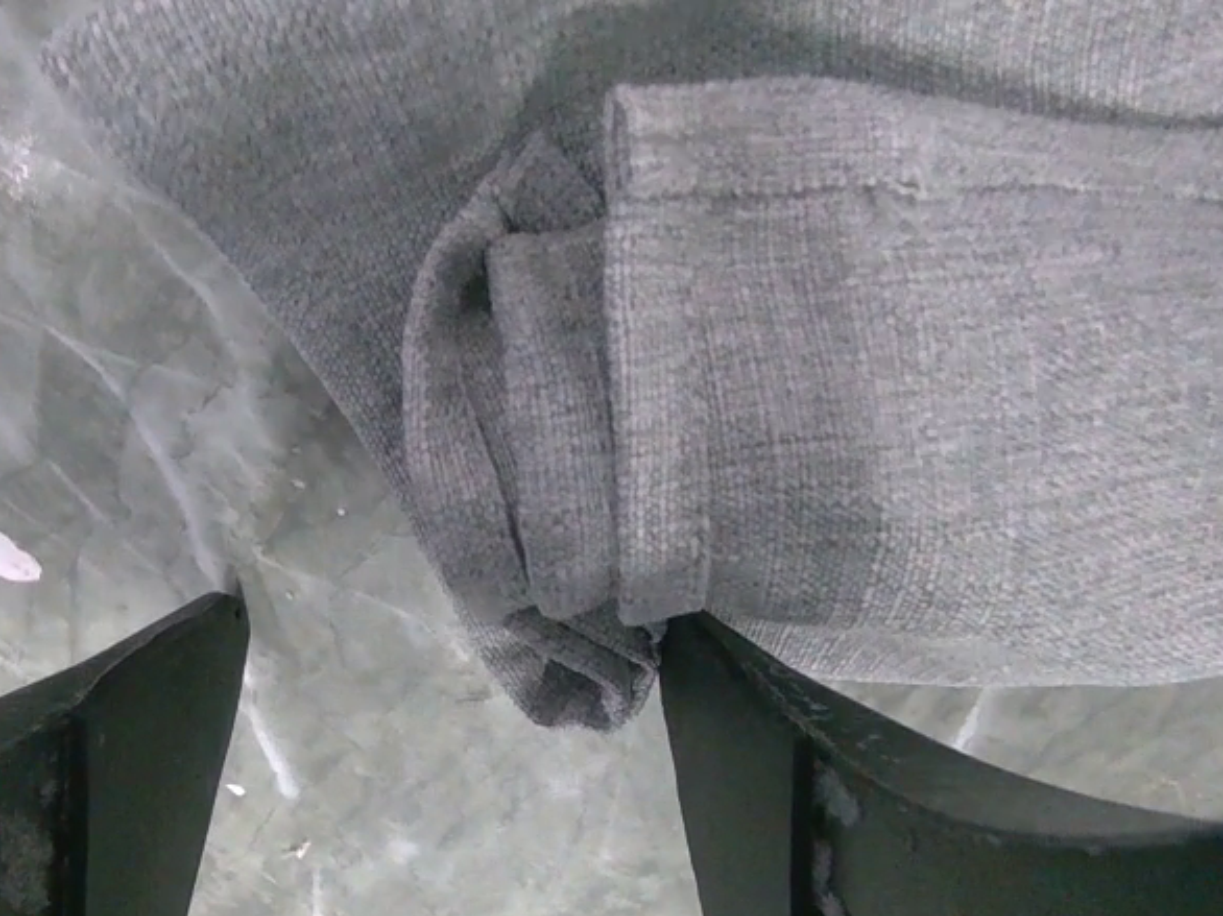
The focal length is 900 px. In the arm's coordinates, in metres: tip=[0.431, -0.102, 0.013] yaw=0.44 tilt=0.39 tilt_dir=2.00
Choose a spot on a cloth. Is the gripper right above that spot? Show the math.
Cloth: pixel (821, 311)
Where the gripper would land: (447, 601)
Error right in the picture ≈ 0.047 m
Error up in the picture ≈ 0.055 m
Picture right, in the arm's axes = (cos(yaw), sin(yaw)) = (cos(0.44), sin(0.44)) = (0.905, 0.426)
Picture up, in the arm's axes = (-sin(yaw), cos(yaw)) = (-0.426, 0.905)
Move = error right × picture right + error up × picture up = 0.047 × (0.905, 0.426) + 0.055 × (-0.426, 0.905) = (0.019, 0.070) m
Target = tip + move = (0.431, -0.102) + (0.019, 0.070) = (0.450, -0.032) m
Distance to move = √(0.019² + 0.070²) = 0.073 m
Lined up (within 0.02 m)? 0.073 ≥ 0.02, so no
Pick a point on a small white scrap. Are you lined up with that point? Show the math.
Small white scrap: pixel (3, 562)
Where the gripper would land: (447, 601)
Error right in the picture ≈ -0.074 m
Error up in the picture ≈ 0.008 m
Picture right, in the arm's axes = (cos(yaw), sin(yaw)) = (cos(0.44), sin(0.44)) = (0.905, 0.426)
Picture up, in the arm's axes = (-sin(yaw), cos(yaw)) = (-0.426, 0.905)
Move = error right × picture right + error up × picture up = -0.074 × (0.905, 0.426) + 0.008 × (-0.426, 0.905) = (-0.070, -0.024) m
Target = tip + move = (0.431, -0.102) + (-0.070, -0.024) = (0.361, -0.126) m
Distance to move = √((-0.070)² + (-0.024)²) = 0.074 m
Lined up (within 0.02 m)? 0.074 ≥ 0.02, so no
